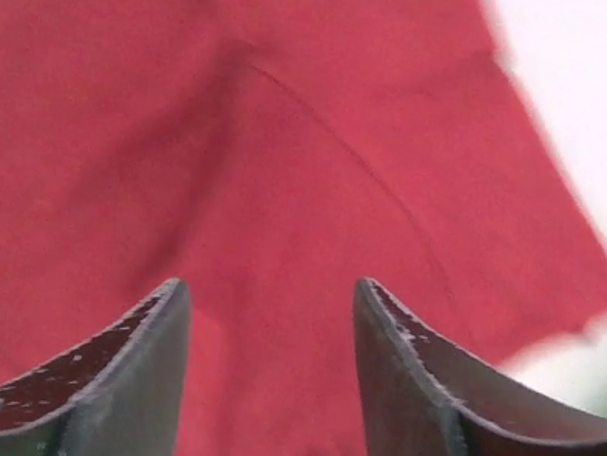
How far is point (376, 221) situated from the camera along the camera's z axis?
0.319 m

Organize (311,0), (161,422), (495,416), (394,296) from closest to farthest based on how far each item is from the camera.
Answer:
(495,416), (161,422), (311,0), (394,296)

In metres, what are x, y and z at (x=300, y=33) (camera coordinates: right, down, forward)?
(-0.002, -0.093, 0.288)

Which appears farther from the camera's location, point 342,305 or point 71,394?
point 342,305

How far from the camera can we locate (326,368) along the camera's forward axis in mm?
321

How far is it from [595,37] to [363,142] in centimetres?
16.8

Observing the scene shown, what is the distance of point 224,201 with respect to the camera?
0.287 m

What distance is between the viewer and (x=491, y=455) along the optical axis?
5.7 centimetres

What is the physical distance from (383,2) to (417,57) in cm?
3.4

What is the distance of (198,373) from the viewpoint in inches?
11.55

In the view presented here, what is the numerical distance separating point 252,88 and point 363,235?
95mm

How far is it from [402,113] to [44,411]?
27.0cm

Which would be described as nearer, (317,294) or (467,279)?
(317,294)

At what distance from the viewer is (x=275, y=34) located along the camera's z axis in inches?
11.16

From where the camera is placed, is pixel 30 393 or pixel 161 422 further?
pixel 161 422

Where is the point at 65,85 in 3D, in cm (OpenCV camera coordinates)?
(-10.3, -6.1, 25.6)

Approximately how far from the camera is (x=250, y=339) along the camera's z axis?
0.990 feet

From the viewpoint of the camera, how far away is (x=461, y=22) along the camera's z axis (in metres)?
0.323

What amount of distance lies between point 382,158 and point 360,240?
1.73 inches

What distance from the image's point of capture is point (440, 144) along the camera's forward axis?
0.328 meters

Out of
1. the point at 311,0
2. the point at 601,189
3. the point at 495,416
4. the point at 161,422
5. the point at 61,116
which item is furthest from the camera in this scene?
the point at 601,189

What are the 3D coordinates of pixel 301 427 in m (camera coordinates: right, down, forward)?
(-0.001, 0.105, 0.322)

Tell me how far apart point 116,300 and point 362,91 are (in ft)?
0.514
